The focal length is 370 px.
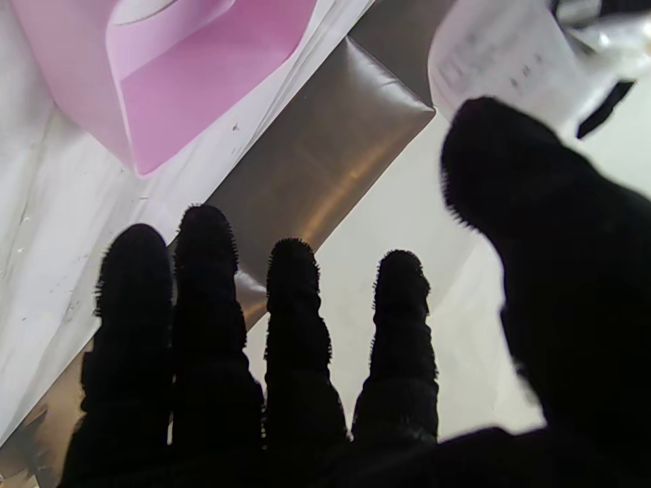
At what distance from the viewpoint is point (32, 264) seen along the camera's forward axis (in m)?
0.267

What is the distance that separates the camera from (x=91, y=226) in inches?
12.13

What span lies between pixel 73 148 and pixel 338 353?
43.3 centimetres

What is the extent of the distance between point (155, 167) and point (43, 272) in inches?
6.88

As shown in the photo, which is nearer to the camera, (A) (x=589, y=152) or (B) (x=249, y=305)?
(B) (x=249, y=305)

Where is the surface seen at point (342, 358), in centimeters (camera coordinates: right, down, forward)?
(2.4, 16.8, 54.7)

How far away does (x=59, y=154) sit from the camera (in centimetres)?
21.4

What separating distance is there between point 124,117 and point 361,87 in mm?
515

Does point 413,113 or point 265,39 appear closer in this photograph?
point 265,39

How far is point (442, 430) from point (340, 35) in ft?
1.997

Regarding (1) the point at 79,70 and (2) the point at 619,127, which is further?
(2) the point at 619,127

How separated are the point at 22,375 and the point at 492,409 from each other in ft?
2.051

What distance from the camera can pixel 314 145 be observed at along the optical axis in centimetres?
58.3

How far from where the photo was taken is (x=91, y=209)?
0.950 feet

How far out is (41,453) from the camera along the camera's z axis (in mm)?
504

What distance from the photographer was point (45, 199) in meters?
0.230

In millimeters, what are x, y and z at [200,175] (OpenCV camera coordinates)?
(-160, -86, 458)

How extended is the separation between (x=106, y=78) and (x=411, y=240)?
1.639ft

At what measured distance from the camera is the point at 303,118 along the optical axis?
0.586 m

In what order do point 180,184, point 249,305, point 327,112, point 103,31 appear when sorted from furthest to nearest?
point 327,112 → point 249,305 → point 180,184 → point 103,31

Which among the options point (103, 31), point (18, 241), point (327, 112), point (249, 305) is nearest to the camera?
point (103, 31)

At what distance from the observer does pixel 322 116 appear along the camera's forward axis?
590 millimetres

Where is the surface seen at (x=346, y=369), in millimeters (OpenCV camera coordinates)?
(28, 184, 545)
